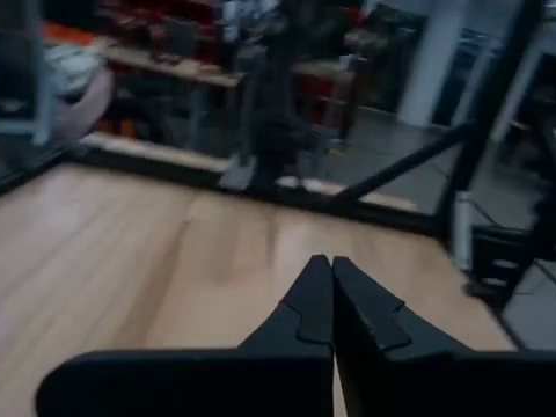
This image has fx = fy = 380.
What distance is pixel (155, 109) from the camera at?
115.6 in from the camera.
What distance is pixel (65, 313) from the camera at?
15.2 in from the camera.
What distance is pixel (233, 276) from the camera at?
19.4 in from the camera.
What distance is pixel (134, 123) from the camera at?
107.2 in from the camera.
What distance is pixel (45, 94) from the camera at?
65.2 in from the camera.
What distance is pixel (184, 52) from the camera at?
122.1 in from the camera.
